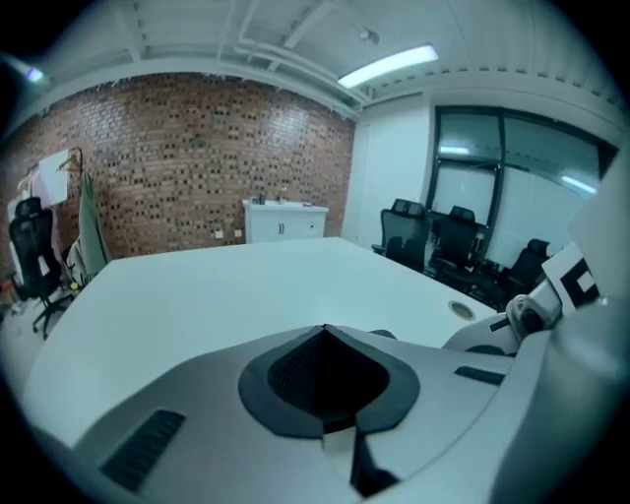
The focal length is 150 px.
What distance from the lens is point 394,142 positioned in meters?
1.780

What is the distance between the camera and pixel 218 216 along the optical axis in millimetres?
1609

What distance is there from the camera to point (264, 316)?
0.198 m

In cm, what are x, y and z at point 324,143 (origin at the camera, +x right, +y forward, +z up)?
(4.1, 206.4, 174.7)

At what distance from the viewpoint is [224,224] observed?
1.698m

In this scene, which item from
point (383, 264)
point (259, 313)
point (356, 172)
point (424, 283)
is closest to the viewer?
point (259, 313)

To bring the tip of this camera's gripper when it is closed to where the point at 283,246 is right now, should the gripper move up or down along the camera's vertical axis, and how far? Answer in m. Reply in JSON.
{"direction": "up", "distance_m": 0.072}

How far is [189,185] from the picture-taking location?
4.207ft

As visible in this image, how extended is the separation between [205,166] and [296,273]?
1915 millimetres

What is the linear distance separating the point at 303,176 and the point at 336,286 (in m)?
2.198

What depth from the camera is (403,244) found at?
1315 mm

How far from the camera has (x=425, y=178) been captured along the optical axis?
5.358 ft

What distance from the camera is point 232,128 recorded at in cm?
130.5

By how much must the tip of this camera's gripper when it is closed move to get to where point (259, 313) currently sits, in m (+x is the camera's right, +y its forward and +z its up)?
(-0.100, 0.092, -0.036)

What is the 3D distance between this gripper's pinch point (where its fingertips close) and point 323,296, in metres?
0.150

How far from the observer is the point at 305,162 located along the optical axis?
2032mm

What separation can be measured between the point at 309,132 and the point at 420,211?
1.892 m

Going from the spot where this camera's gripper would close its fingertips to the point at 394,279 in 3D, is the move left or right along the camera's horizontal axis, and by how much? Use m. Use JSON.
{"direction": "right", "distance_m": 0.170}

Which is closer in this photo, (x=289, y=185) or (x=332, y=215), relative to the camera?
(x=289, y=185)

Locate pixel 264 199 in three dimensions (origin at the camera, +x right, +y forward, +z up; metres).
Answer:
(-0.753, 1.826, 0.703)

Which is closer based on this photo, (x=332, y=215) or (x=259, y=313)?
(x=259, y=313)

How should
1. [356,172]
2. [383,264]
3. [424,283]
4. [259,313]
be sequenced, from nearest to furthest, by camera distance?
[259,313], [424,283], [383,264], [356,172]

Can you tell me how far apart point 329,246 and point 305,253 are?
0.113 m

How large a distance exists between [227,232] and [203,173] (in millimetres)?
785

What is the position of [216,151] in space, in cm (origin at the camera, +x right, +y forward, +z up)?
(-121.7, 131.2, 117.5)

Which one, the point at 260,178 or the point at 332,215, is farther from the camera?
the point at 332,215

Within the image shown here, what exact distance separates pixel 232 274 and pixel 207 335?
14.9cm
